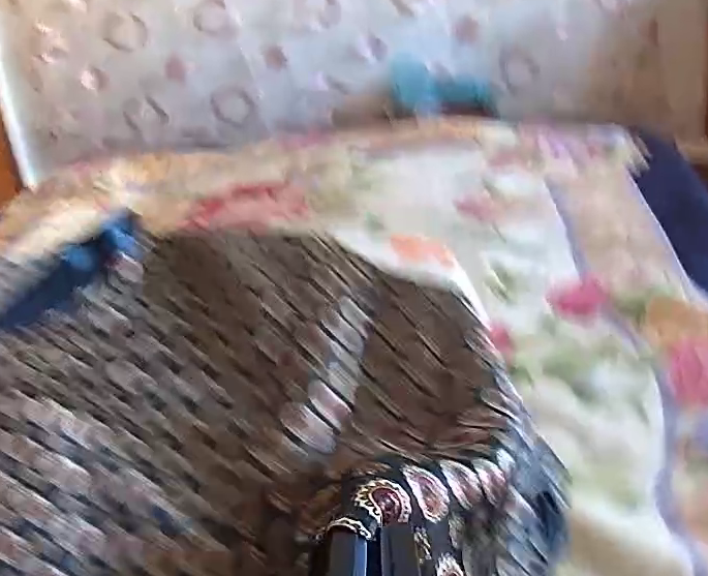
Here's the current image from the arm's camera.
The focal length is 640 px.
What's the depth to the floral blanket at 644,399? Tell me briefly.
2.1 feet, roughly.
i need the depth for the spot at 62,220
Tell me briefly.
The camera is 4.0 feet from the spot at 62,220.
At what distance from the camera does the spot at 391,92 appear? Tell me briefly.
6.5 feet.
